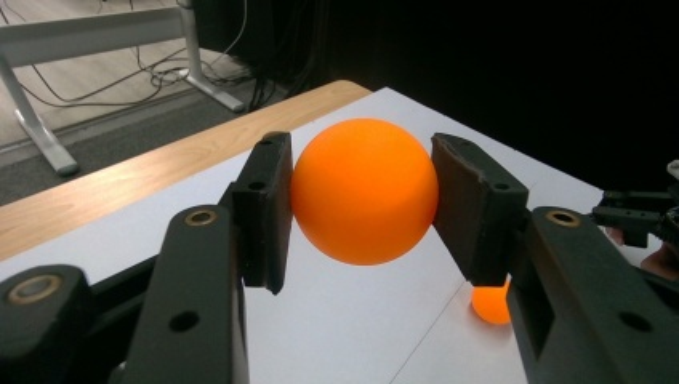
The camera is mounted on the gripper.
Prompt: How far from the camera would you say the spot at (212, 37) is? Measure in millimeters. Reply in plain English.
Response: The camera is separated from the spot at (212, 37) by 1990 mm.

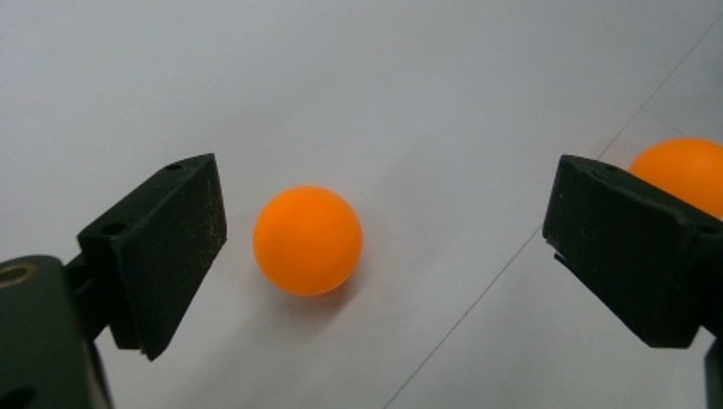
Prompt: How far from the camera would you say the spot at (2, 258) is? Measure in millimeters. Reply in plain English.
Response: The camera is separated from the spot at (2, 258) by 146 mm.

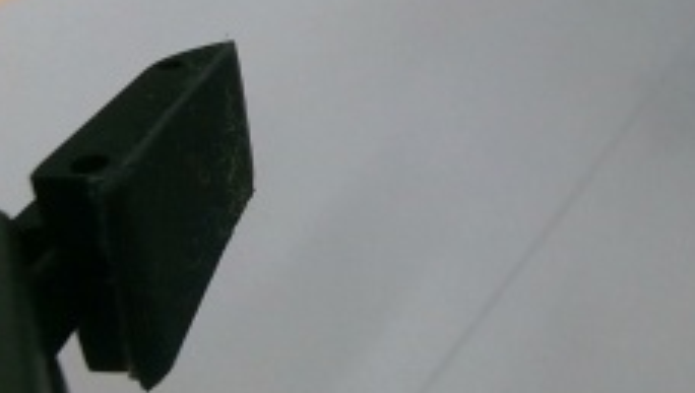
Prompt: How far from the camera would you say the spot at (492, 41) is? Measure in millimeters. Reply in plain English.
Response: The camera is separated from the spot at (492, 41) by 356 mm.

